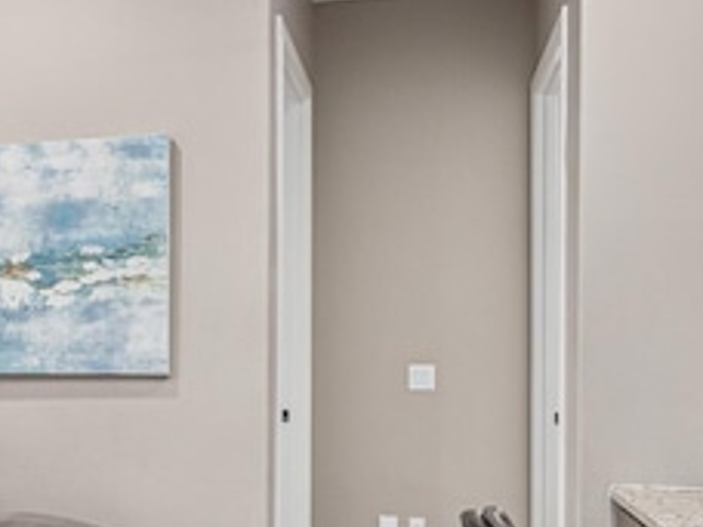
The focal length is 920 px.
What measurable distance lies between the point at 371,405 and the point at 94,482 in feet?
5.71

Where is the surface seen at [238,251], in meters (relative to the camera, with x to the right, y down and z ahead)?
(-0.44, -0.04, 3.48)

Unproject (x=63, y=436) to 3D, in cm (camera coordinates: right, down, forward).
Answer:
(-114, 68, 347)

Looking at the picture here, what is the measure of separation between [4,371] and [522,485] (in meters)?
2.59

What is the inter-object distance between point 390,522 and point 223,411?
5.38ft

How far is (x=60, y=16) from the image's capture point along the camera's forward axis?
3.66 m

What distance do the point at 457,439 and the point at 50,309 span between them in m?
2.22

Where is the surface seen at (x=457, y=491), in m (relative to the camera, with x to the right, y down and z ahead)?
(0.51, 1.16, 4.69)

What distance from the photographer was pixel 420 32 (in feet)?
16.2

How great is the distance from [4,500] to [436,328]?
231cm

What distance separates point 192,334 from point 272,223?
20.6 inches

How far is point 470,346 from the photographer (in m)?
4.77

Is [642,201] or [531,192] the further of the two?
[531,192]

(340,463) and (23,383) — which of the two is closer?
(23,383)

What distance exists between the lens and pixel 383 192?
488 centimetres

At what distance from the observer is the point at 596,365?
329cm

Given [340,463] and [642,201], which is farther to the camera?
[340,463]

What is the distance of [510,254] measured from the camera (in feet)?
15.7

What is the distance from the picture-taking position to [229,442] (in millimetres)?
3405

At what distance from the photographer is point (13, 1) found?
3.69 m

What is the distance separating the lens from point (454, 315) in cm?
479
